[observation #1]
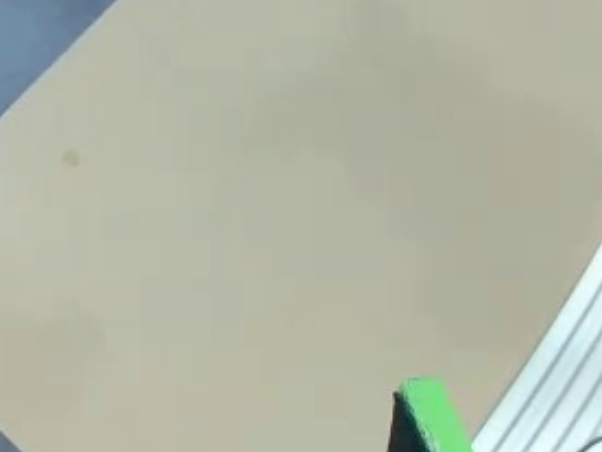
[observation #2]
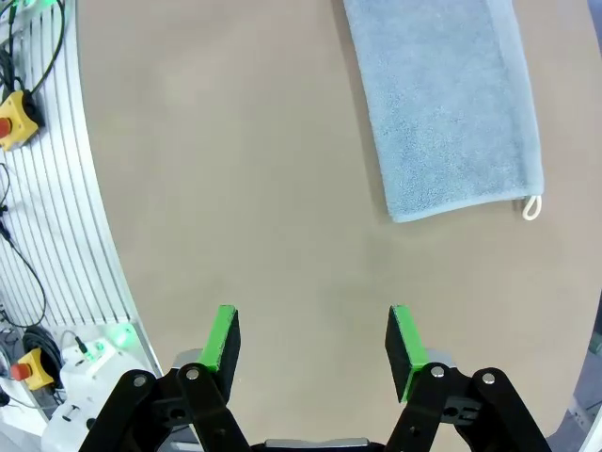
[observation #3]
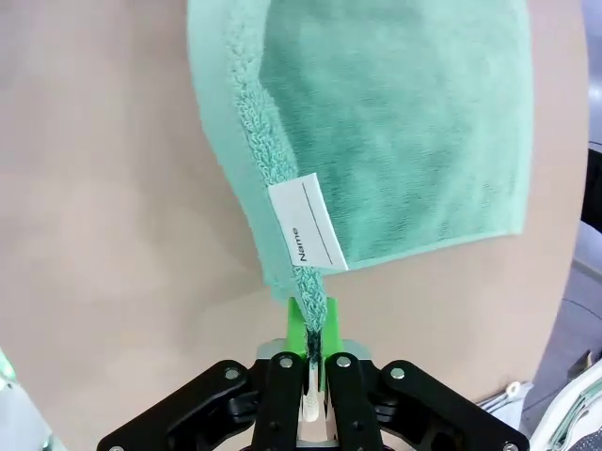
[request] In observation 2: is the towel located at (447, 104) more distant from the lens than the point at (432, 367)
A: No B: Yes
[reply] B
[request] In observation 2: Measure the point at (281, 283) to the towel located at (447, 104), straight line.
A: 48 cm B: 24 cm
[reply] B
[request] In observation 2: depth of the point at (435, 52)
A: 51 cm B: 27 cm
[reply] B
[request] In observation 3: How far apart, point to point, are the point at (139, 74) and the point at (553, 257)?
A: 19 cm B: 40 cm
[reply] B
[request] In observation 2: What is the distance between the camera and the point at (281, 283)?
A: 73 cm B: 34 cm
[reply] B
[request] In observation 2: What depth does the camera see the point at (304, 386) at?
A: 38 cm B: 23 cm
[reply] A
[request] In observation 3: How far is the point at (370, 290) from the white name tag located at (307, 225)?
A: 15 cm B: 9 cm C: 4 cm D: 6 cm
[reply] A
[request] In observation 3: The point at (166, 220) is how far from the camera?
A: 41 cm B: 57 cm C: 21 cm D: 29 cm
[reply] C
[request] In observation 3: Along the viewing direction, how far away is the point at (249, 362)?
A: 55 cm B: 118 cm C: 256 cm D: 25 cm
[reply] D
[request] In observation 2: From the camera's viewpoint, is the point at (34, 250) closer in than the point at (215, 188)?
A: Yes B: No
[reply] B
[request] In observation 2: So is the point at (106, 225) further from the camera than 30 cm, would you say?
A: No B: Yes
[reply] B
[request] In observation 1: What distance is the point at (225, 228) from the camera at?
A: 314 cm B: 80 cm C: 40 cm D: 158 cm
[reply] B
